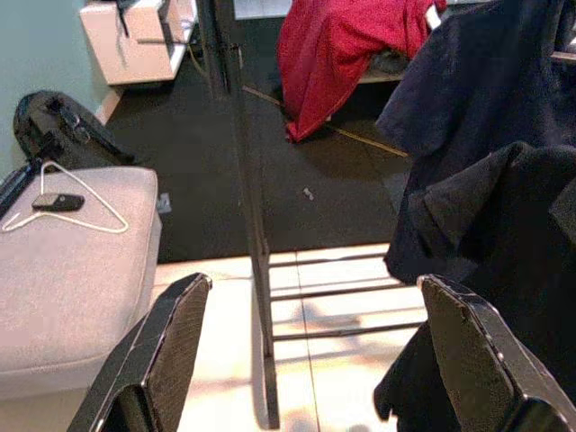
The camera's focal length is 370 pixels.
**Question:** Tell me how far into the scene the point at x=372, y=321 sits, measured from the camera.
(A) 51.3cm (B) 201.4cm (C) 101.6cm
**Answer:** C

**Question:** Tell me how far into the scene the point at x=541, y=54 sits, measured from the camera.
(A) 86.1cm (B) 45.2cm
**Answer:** B

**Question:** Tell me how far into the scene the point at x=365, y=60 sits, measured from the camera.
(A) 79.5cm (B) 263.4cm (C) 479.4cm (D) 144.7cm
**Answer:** D

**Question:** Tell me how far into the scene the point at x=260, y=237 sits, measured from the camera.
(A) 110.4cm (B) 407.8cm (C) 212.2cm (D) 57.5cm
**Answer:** D

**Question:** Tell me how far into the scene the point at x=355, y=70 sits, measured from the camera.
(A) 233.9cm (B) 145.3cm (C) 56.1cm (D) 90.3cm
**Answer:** B

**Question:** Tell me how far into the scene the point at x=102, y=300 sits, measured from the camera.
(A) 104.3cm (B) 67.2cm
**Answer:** B

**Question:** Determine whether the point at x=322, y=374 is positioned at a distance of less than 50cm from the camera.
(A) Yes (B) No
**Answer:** B

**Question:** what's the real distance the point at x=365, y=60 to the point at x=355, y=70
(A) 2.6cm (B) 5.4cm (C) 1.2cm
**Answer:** B

